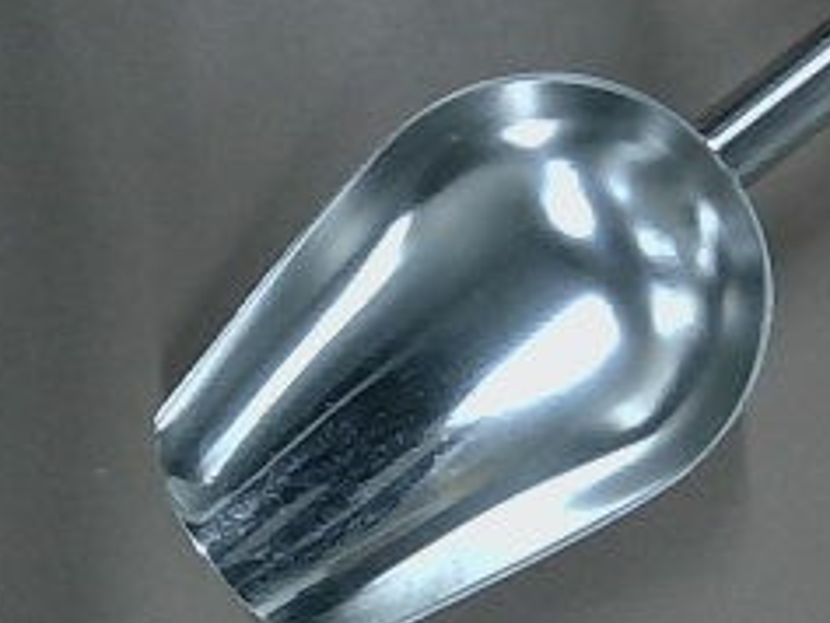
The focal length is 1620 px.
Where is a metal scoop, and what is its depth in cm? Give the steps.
Location: (516, 327)
Edges: (506, 80), (766, 340)
Size in pixels = sqrt((766 - 506)**2 + (340 - 80)**2) = 368 px
Real size ~ 7.9 cm
Distance = focal length * real size / size in pixels = 1620 * 7.9 / 368 = 34.8 cm
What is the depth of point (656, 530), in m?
0.39
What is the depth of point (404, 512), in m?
0.37
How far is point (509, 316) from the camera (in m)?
0.36
